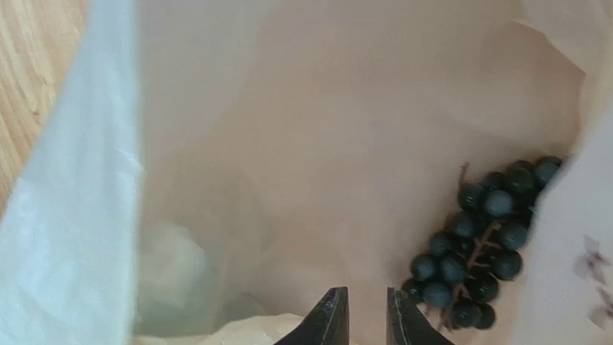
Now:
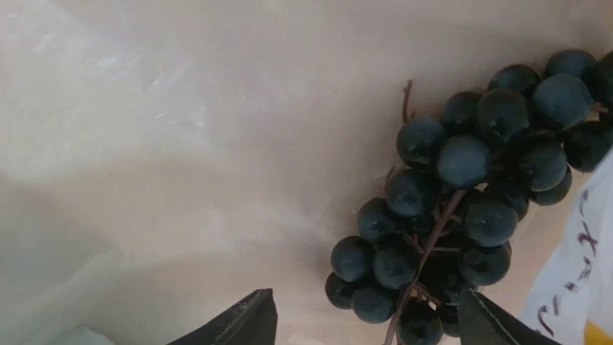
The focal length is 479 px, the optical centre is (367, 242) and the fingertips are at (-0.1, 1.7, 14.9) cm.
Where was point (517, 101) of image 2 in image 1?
[526, 174]
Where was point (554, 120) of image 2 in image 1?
[544, 184]
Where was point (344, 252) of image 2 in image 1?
[419, 263]
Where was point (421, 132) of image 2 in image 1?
[471, 191]
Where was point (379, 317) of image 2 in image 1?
[442, 302]
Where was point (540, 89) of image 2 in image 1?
[537, 169]
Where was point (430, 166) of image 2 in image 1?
[477, 208]
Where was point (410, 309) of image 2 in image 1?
[459, 299]
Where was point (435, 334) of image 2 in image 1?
[475, 318]
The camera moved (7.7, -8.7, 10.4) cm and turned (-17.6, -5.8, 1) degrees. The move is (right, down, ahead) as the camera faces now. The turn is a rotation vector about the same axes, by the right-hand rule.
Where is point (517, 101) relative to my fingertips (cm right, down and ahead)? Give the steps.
Same point in image 1: (526, 174)
Lens distortion: small
Without the rotation = (526, 174) rotated by (17.6, 5.8, -1) degrees = (599, 1)
Shift in y = 1 − 101 = -100 px
Pixels from centre = 1 − 242 = -241 px
Depth = (focal length × move down − pixels from centre × move ahead) ÷ shift = (479 × (-8.7) − (-241) × 10.4) ÷ (-100) = (-4167.3 − (-2506.4)) ÷ (-100) = -1660.9 ÷ (-100) = 16.6 cm
Right of the camera = (x − centre x) × depth ÷ focal length = (517 − 367) × 16.6 ÷ 479 = 5.2 cm
Down from the camera = (y − centre y) × depth ÷ focal length = (101 − 242) × 16.6 ÷ 479 = -4.9 cm
From the fingertips = (right, down, depth) − fingertips = (5.2, -4.9, 16.6) − (-0.1, 1.7, 14.9) = (5.3, -6.6, 1.7) cm
Would closing now pinch that exact spot? no
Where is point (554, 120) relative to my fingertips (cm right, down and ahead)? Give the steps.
Same point in image 1: (544, 184)
Lens distortion: small
Without the rotation = (544, 184) rotated by (17.6, 5.8, -1) degrees = (619, 12)
Shift in y = 12 − 120 = -108 px
Pixels from centre = 12 − 242 = -230 px
Depth = (focal length × move down − pixels from centre × move ahead) ÷ shift = (479 × (-8.7) − (-230) × 10.4) ÷ (-108) = (-4167.3 − (-2392)) ÷ (-108) = -1775.3 ÷ (-108) = 16.4 cm
Right of the camera = (x − centre x) × depth ÷ focal length = (554 − 367) × 16.4 ÷ 479 = 6.4 cm
Down from the camera = (y − centre y) × depth ÷ focal length = (120 − 242) × 16.4 ÷ 479 = -4.2 cm
From the fingertips = (right, down, depth) − fingertips = (6.4, -4.2, 16.4) − (-0.1, 1.7, 14.9) = (6.5, -5.9, 1.5) cm
Would closing now pinch that exact spot? no
